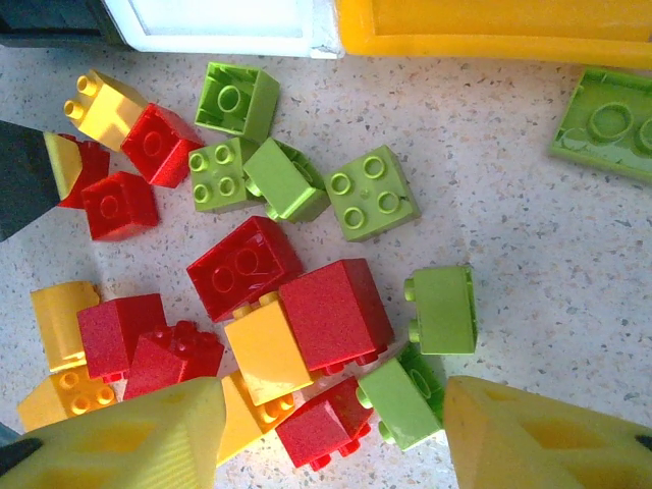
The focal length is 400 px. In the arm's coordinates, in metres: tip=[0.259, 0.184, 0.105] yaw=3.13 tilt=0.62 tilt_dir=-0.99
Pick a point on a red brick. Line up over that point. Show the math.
Red brick: at (321, 428)
Spot straight below the gripper: (411, 333)
Error right in the picture ≈ -0.033 m
Error up in the picture ≈ -0.036 m
Picture right, in the arm's axes = (cos(yaw), sin(yaw)) = (cos(3.13), sin(3.13)) = (-1.000, 0.012)
Picture up, in the arm's axes = (-sin(yaw), cos(yaw)) = (-0.012, -1.000)
Move = error right × picture right + error up × picture up = -0.033 × (-1.000, 0.012) + (-0.036) × (-0.012, -1.000) = (0.033, 0.036) m
Goal = tip + move = (0.259, 0.184) + (0.033, 0.036) = (0.292, 0.220) m
Distance to move = √(0.033² + 0.036²) = 0.049 m
Lined up before the move (within 0.02 m)? 0.049 ≥ 0.02, so no
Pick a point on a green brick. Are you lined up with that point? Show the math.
Green brick: at (402, 401)
Spot straight below the gripper: (411, 333)
Error right in the picture ≈ 0.002 m
Error up in the picture ≈ -0.021 m
Picture right, in the arm's axes = (cos(yaw), sin(yaw)) = (cos(3.13), sin(3.13)) = (-1.000, 0.012)
Picture up, in the arm's axes = (-sin(yaw), cos(yaw)) = (-0.012, -1.000)
Move = error right × picture right + error up × picture up = 0.002 × (-1.000, 0.012) + (-0.021) × (-0.012, -1.000) = (-0.002, 0.021) m
Goal = tip + move = (0.259, 0.184) + (-0.002, 0.021) = (0.257, 0.205) m
Distance to move = √((-0.002)² + 0.021²) = 0.021 m
Lined up (within 0.02 m)? 0.021 ≥ 0.02, so no
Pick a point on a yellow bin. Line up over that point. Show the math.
Yellow bin: at (490, 40)
Spot straight below the gripper: (411, 333)
Error right in the picture ≈ 0.038 m
Error up in the picture ≈ 0.108 m
Picture right, in the arm's axes = (cos(yaw), sin(yaw)) = (cos(3.13), sin(3.13)) = (-1.000, 0.012)
Picture up, in the arm's axes = (-sin(yaw), cos(yaw)) = (-0.012, -1.000)
Move = error right × picture right + error up × picture up = 0.038 × (-1.000, 0.012) + 0.108 × (-0.012, -1.000) = (-0.039, -0.108) m
Goal = tip + move = (0.259, 0.184) + (-0.039, -0.108) = (0.220, 0.076) m
Distance to move = √((-0.039)² + (-0.108)²) = 0.115 m
Lined up before the move (within 0.02 m)? 0.115 ≥ 0.02, so no
